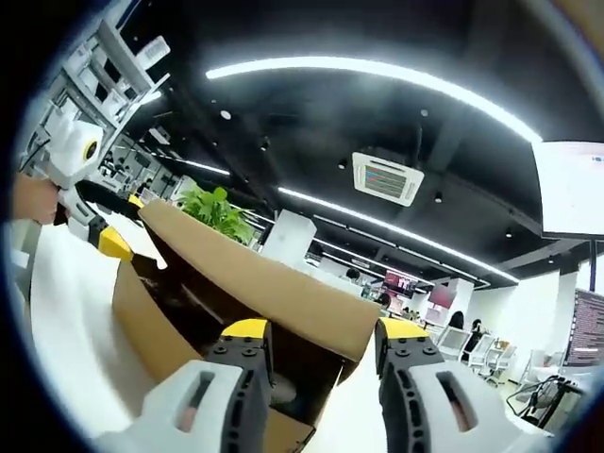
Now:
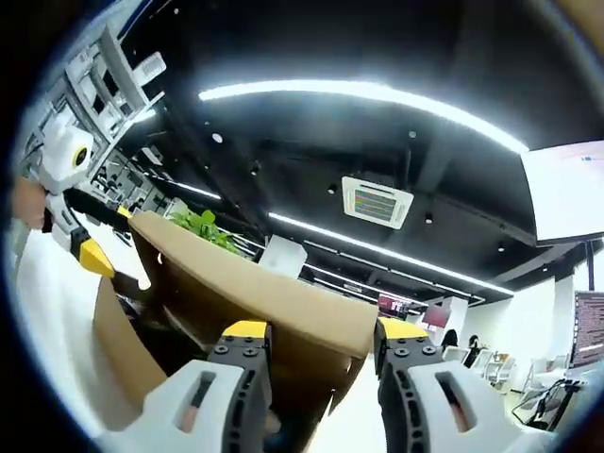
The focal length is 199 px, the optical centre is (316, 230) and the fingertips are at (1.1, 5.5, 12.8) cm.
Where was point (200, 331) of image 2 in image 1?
[217, 310]
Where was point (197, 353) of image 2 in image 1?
[216, 327]
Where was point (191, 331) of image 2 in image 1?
[210, 307]
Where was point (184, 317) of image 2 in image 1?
[202, 297]
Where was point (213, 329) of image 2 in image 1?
[229, 308]
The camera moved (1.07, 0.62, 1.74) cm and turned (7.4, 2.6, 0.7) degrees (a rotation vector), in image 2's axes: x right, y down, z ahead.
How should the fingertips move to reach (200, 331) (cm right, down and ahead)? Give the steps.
Same point in image 1: (217, 310)
Lens distortion: too large to triangulate
Depth: about 21.5 cm
Right of the camera: about -16.1 cm
Down from the camera: about 14.1 cm
Offset = (right, down, depth) - fingertips = (-16.1, 14.1, 21.5) - (1.1, 5.5, 12.8) = (-17.2, 8.6, 8.7) cm
Would closing now pinch that exact spot? no
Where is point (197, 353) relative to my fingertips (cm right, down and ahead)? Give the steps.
Same point in image 1: (216, 327)
Lens distortion: too large to triangulate
Depth: about 19.1 cm
Right of the camera: about -15.8 cm
Down from the camera: about 16.4 cm
Offset = (right, down, depth) - fingertips = (-15.8, 16.4, 19.1) - (1.1, 5.5, 12.8) = (-16.9, 10.9, 6.3) cm
Would closing now pinch that exact spot? no
